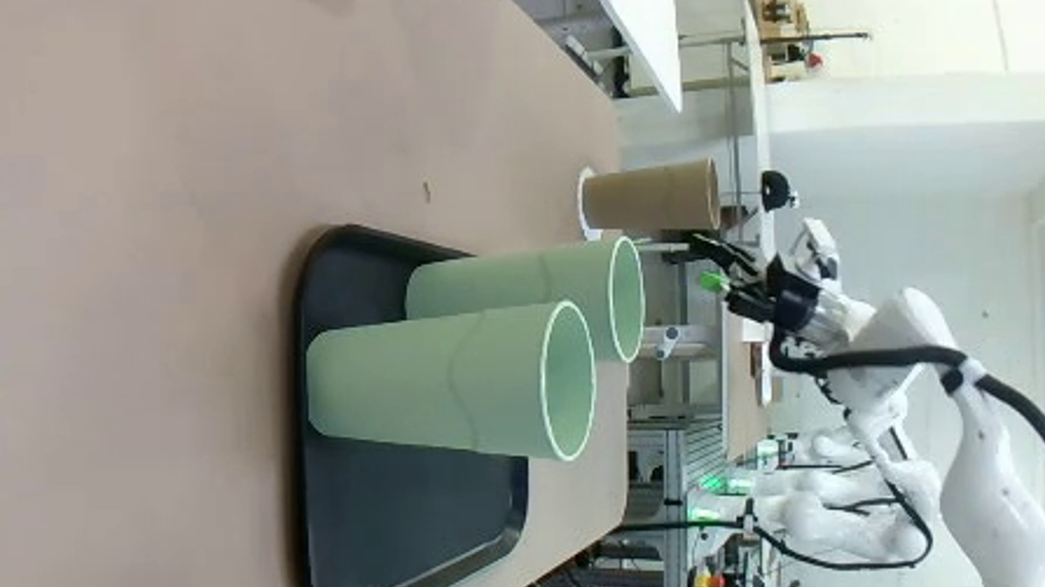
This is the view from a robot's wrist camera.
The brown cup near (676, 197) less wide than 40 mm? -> No
